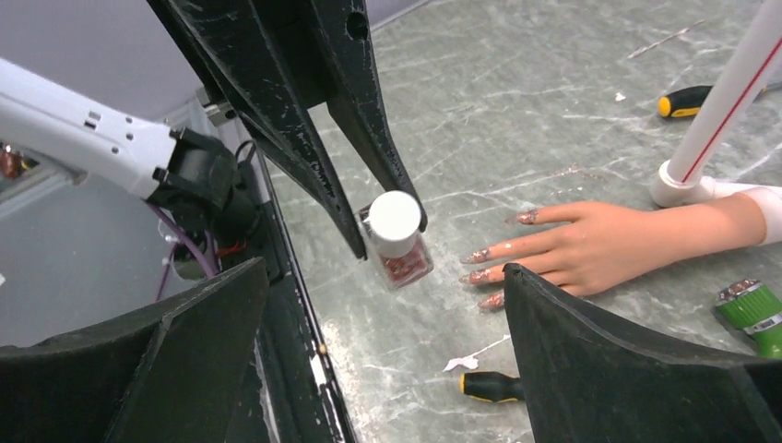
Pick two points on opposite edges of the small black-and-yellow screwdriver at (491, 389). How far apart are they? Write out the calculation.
Real size ≈ 2.5 cm
Endpoints: (491, 371), (491, 401)
Apparent size = 401 − 371 = 30 px
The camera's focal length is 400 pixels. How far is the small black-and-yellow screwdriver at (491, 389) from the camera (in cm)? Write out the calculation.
Distance from the camera = focal length × real size ÷ apparent size = 400 × 2.5 ÷ 30 = 33.3 cm
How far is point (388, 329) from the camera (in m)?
0.416
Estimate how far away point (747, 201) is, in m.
0.330
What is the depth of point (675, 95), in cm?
42.6
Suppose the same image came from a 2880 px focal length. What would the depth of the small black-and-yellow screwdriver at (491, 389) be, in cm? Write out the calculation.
Distance from the camera = focal length × real size ÷ apparent size = 2880 × 2.5 ÷ 30 = 240.0 cm
